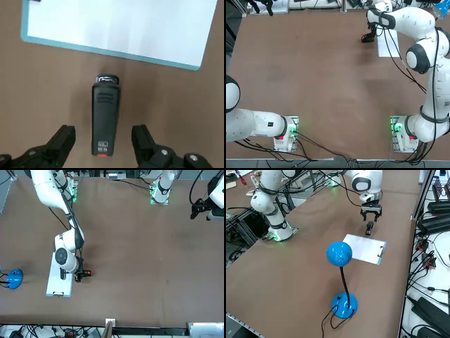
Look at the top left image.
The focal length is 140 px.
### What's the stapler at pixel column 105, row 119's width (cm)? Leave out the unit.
3.6

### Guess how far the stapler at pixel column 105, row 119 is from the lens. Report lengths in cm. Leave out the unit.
18.2

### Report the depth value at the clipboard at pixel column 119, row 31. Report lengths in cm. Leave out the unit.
22.3

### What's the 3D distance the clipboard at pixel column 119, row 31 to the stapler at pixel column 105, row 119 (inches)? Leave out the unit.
5.6

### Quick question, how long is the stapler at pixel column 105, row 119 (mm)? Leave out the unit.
127

